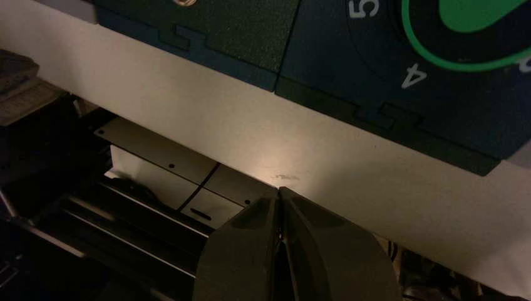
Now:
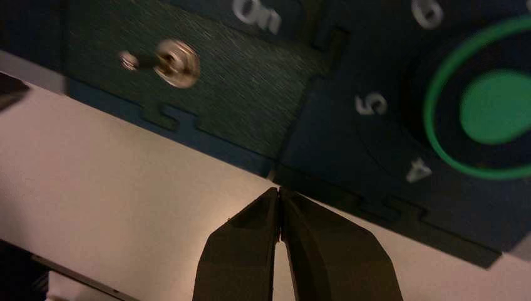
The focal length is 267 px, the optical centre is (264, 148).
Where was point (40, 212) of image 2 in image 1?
[84, 46]
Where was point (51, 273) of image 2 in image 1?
[112, 147]
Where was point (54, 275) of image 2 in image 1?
[116, 150]
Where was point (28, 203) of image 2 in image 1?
[71, 36]
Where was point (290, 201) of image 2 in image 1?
on the gripper
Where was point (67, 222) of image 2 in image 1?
[111, 55]
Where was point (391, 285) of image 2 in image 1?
on the gripper
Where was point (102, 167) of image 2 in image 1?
out of view
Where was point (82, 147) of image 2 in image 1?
out of view
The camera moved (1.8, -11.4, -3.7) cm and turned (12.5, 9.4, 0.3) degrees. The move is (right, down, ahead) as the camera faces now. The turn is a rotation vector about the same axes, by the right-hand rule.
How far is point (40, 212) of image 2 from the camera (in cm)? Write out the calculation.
In image 1: (84, 46)
Lens distortion: small
Without the rotation = (84, 46) rotated by (-12.5, -9.4, -0.3) degrees = (26, 101)
Shift in y = 101 − 212 = -111 px
Pixels from centre = 101 − 148 = -47 px
Depth = (focal length × move down − pixels from centre × move ahead) / shift = (267 × (-11.4) − (-47) × (-3.7)) / (-111) = (-3043.8 − 173.9) / (-111) = -3217.7 / (-111) = 29.0 cm
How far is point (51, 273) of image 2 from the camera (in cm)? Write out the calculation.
In image 1: (112, 147)
Lens distortion: small
Without the rotation = (112, 147) rotated by (-12.5, -9.4, -0.3) degrees = (42, 211)
Shift in y = 211 − 273 = -62 px
Pixels from centre = 211 − 148 = 63 px
Depth = (focal length × move down − pixels from centre × move ahead) / shift = (267 × (-11.4) − 63 × (-3.7)) / (-62) = (-3043.8 − (-233.1)) / (-62) = -2810.7 / (-62) = 45.3 cm
